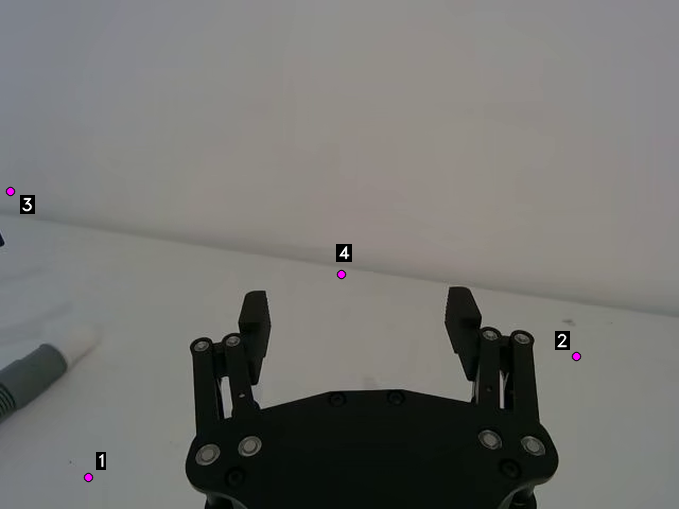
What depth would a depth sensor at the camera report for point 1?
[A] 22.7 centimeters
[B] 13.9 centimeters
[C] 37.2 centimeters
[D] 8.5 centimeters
A

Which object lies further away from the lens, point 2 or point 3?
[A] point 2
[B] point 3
B

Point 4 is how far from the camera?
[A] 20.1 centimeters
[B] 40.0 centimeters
B

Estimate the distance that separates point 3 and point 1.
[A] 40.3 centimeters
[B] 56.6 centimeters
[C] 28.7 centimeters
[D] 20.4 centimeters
A

